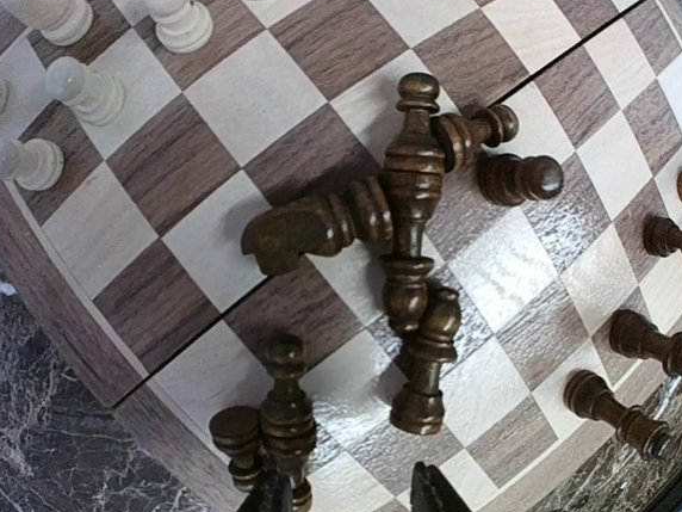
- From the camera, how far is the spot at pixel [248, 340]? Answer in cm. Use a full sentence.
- In camera coordinates, the spot at pixel [248, 340] has a depth of 11.6 cm.
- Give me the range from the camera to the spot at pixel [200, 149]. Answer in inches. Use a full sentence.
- The spot at pixel [200, 149] is at a depth of 4.3 in.
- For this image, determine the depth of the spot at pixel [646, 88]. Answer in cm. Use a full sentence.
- The range from the camera to the spot at pixel [646, 88] is 12.2 cm.
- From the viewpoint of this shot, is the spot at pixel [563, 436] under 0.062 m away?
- no
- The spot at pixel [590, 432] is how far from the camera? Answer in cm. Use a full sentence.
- Looking through the camera, the spot at pixel [590, 432] is about 13.7 cm away.
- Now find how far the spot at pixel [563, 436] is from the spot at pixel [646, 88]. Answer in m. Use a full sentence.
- Between the spot at pixel [646, 88] and the spot at pixel [563, 436], the distance is 0.142 m.
